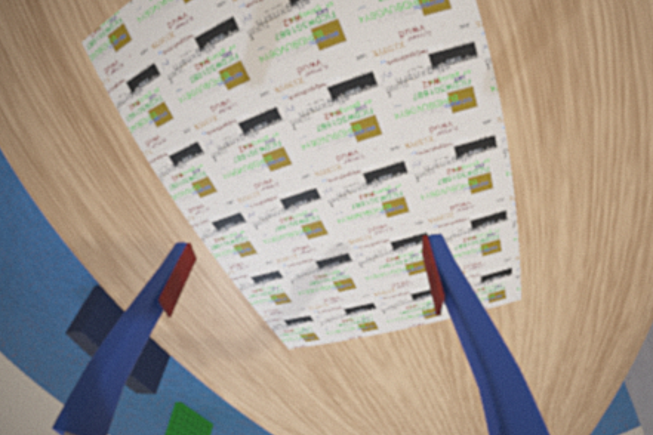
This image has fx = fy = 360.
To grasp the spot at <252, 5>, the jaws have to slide left.
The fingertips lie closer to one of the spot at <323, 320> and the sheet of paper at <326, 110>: the sheet of paper.
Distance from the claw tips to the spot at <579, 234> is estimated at 7.8 inches.
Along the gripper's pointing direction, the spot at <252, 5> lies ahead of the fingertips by 2.3 inches.
